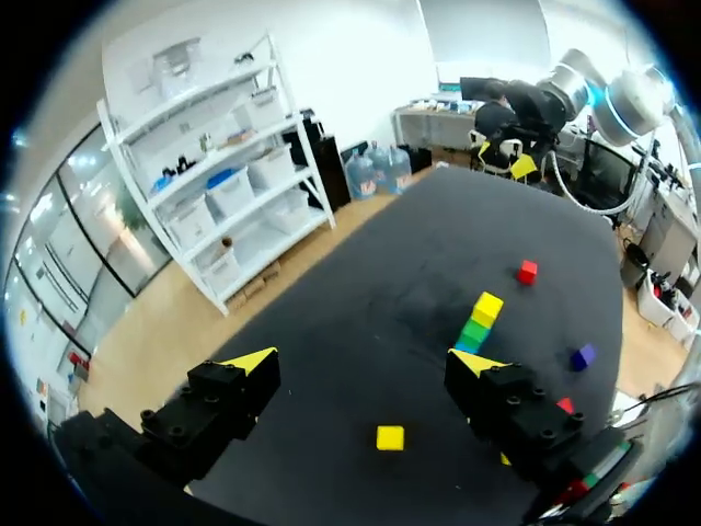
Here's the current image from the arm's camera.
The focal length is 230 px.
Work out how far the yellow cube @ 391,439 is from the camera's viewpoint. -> I'd say 222 mm.
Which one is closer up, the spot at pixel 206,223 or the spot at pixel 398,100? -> The spot at pixel 206,223 is closest.
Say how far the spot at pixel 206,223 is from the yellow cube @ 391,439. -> About 1410 mm.
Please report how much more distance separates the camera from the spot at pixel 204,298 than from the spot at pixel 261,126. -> I'd say 490 mm.
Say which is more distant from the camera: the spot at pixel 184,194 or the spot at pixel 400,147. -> The spot at pixel 400,147.
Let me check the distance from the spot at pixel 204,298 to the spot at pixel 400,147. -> Roughly 2556 mm.
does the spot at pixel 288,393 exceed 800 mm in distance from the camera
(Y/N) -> N.
